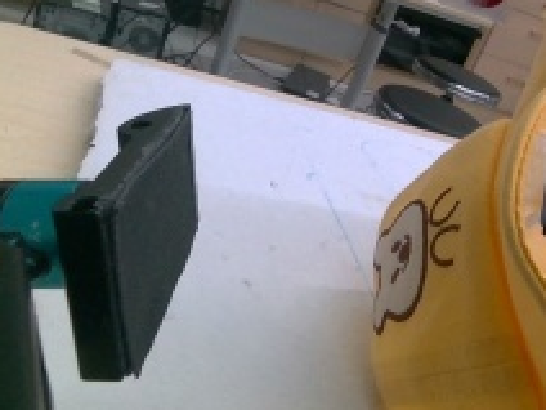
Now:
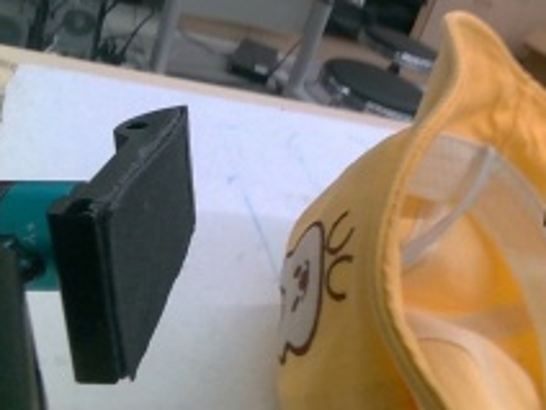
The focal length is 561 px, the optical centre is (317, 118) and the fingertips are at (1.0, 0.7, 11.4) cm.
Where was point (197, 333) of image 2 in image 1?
[287, 306]
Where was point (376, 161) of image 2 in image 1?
[477, 145]
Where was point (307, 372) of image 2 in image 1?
[410, 336]
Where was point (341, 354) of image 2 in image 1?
[449, 315]
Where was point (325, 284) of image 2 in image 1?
[430, 253]
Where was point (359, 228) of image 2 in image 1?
[465, 201]
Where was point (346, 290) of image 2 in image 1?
[453, 256]
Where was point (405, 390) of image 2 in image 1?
[522, 344]
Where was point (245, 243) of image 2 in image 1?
[328, 233]
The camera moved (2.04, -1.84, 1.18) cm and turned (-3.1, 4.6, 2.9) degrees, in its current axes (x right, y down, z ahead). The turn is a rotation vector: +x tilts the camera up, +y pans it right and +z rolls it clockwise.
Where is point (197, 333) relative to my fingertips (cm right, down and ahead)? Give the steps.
Same point in image 1: (287, 306)
Lens distortion: small
Corrected for the turn = (287, 306) rotated by (3.1, -4.6, -2.9) degrees = (251, 276)
Disparity in y = 276 - 333 = -57 px
Pixels from centre = 276 - 118 = 158 px
Depth = (focal length * move down - pixels from centre * move ahead) / disparity = (561 * (-1.84) - 158 * 1.18) / (-57) = (-1032.24 - 186.44) / (-57) = -1218.68 / (-57) = 21.4 cm
Right of the camera = (x - centre x) * depth / focal length = (197 - 317) * 21.4 / 561 = -4.6 cm
Down from the camera = (y - centre y) * depth / focal length = (333 - 118) * 21.4 / 561 = 8.2 cm
Offset = (right, down, depth) - fingertips = (-4.6, 8.2, 21.4) - (1.0, 0.7, 11.4) = (-5.6, 7.5, 10.0) cm
Would the fingertips close on that exact spot? no
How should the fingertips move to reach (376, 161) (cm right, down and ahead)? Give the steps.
Same point in image 1: (477, 145)
Lens distortion: small
Corrected for the turn = (477, 145) rotated by (3.1, -4.6, -2.9) degrees = (430, 108)
Disparity in x = 430 - 376 = 54 px
Pixels from centre = 430 - 317 = 113 px
Depth = (focal length * move right - pixels from centre * move ahead) / disparity = (561 * 2.04 - 113 * 1.18) / 54 = (1144.44 - 133.34) / 54 = 1011.1 / 54 = 18.7 cm
Right of the camera = (x - centre x) * depth / focal length = (376 - 317) * 18.7 / 561 = 2.0 cm
Down from the camera = (y - centre y) * depth / focal length = (161 - 118) * 18.7 / 561 = 1.4 cm
Offset = (right, down, depth) - fingertips = (2.0, 1.4, 18.7) - (1.0, 0.7, 11.4) = (1.0, 0.7, 7.3) cm
Would the fingertips close on that exact spot? no
